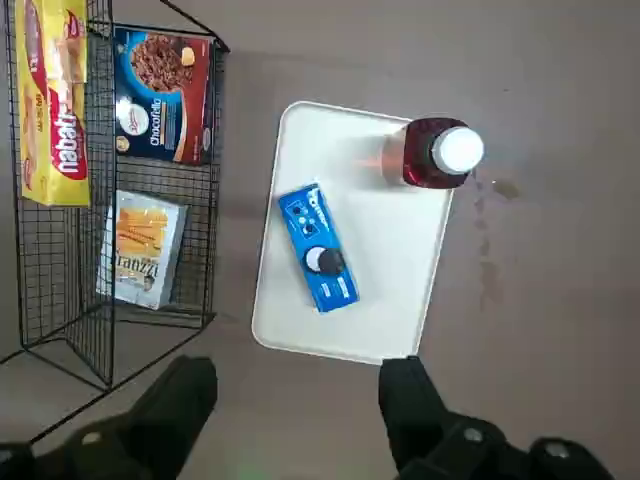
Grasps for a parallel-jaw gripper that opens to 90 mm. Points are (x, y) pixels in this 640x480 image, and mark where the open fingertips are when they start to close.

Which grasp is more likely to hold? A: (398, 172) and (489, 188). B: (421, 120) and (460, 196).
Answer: B

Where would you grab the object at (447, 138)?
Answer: [[402, 141], [495, 153]]

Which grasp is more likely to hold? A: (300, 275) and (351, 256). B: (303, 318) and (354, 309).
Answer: A

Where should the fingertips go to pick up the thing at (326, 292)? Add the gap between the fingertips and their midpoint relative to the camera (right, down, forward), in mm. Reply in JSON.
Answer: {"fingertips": [[292, 256], [346, 237]], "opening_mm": 83, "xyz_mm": [-5, 5, 565]}

